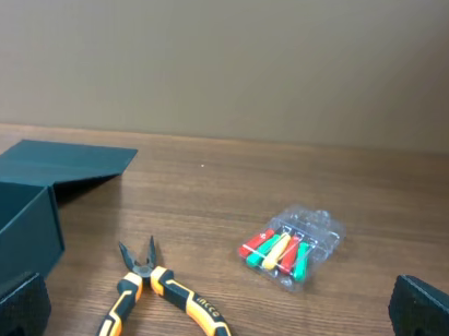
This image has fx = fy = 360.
The width across the screwdriver pack located at x=285, y=251 works out to 7.1 centimetres.
